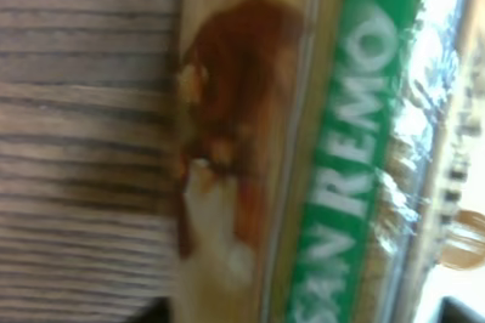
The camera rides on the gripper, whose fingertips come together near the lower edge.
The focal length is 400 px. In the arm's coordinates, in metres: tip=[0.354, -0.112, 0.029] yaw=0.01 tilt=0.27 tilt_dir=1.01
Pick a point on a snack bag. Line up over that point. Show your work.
Snack bag: pixel (343, 51)
Going straight down, the gripper lands at: (293, 319)
Gap right in the image: about 0.006 m
Gap up in the image: about 0.061 m
Image right, in the arm's axes = (cos(yaw), sin(yaw)) = (cos(0.01), sin(0.01)) = (1.000, 0.010)
Image up, in the arm's axes = (-sin(yaw), cos(yaw)) = (-0.010, 1.000)
Move = gap right * image right + gap up * image up = 0.006 * (1.000, 0.010) + 0.061 * (-0.010, 1.000) = (0.005, 0.061) m
New position = tip + move = (0.354, -0.112) + (0.005, 0.061) = (0.359, -0.051) m
Length of the move = sqrt(0.005^2 + 0.061^2) = 0.061 m
Already lined up (within 0.02 m)? 0.061 >= 0.02, so no
